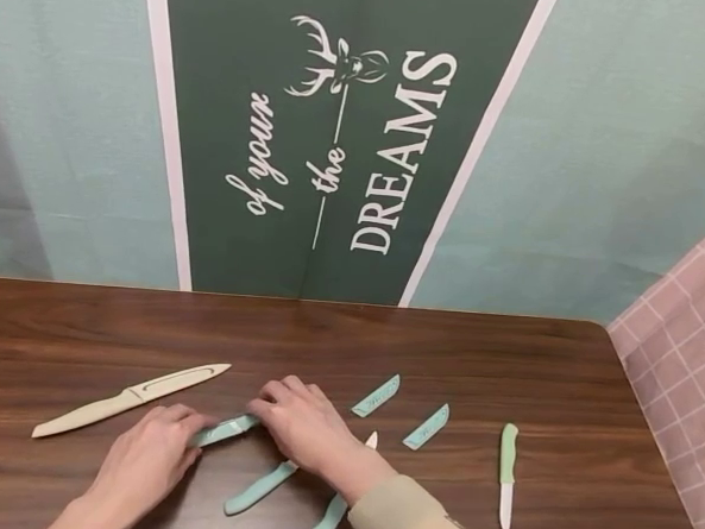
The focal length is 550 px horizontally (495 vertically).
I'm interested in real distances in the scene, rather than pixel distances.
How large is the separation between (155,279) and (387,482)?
432 millimetres

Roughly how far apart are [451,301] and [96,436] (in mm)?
505

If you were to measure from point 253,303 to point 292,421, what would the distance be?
272 millimetres

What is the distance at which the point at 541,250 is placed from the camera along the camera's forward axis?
742 mm

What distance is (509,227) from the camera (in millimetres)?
699

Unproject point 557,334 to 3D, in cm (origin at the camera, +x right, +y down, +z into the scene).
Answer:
(31.1, 11.8, 81.9)

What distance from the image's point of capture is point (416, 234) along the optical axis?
27.16 inches

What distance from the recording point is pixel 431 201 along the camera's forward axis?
64.8 centimetres

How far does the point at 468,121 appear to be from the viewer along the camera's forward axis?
56.5 cm

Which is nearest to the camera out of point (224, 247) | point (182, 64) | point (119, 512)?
point (119, 512)

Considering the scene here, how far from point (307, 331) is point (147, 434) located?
292mm

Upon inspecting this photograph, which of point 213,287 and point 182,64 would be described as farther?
point 213,287

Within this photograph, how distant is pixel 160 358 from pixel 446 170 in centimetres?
42.6

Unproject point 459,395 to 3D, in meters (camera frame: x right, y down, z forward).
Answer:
(0.142, 0.191, 0.707)

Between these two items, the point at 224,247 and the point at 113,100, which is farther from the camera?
the point at 224,247

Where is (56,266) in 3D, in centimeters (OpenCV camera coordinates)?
(-37.5, 0.5, 70.2)

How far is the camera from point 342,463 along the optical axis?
502 mm

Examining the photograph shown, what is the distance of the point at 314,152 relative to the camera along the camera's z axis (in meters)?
0.58

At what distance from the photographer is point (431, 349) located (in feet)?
2.50

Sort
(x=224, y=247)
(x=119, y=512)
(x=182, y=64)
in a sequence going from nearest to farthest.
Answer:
1. (x=119, y=512)
2. (x=182, y=64)
3. (x=224, y=247)

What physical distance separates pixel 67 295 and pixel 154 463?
34.7 centimetres

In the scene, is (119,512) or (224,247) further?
(224,247)

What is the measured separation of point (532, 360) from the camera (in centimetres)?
77.5
